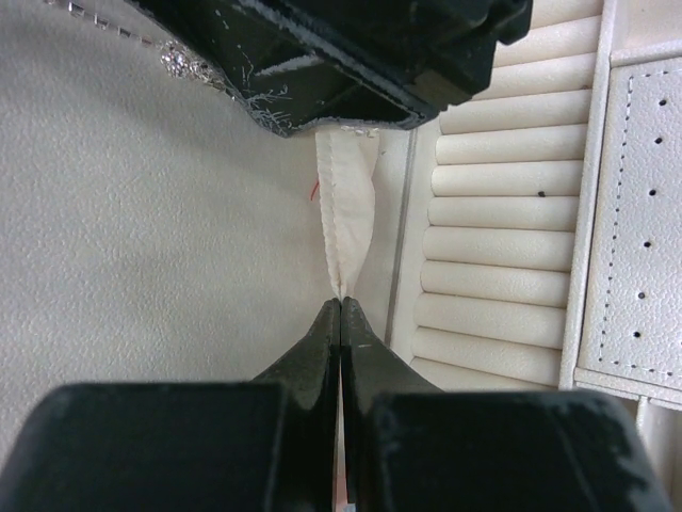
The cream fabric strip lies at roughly 15.6 centimetres from the camera.
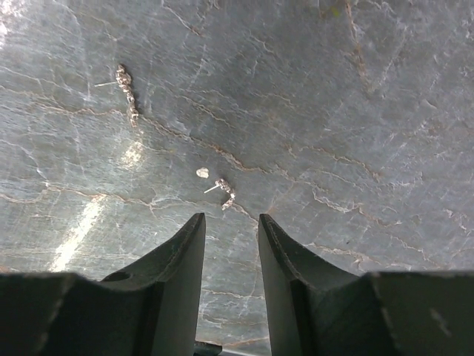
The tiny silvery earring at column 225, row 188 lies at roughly 16.9 centimetres from the camera.
